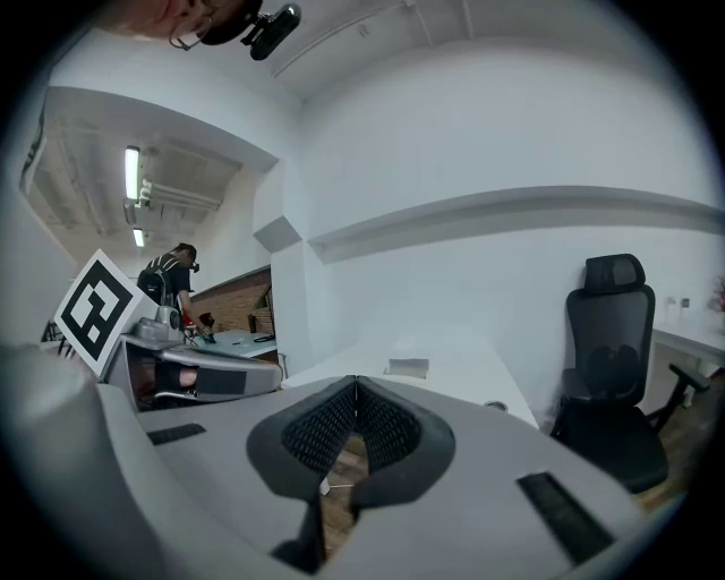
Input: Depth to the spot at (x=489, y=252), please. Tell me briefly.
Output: Close to 73.3 cm.
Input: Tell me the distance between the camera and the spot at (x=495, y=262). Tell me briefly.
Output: I'd say 72.1 cm.
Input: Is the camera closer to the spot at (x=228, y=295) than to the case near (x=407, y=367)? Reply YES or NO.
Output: NO.
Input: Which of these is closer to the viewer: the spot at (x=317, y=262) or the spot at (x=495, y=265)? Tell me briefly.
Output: The closer one is the spot at (x=495, y=265).
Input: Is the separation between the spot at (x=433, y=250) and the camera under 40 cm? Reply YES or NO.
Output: NO.
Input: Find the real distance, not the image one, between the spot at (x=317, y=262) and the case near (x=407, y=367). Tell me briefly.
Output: Just about 89.3 cm.
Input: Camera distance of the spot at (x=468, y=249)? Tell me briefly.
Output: That's 78.5 cm.
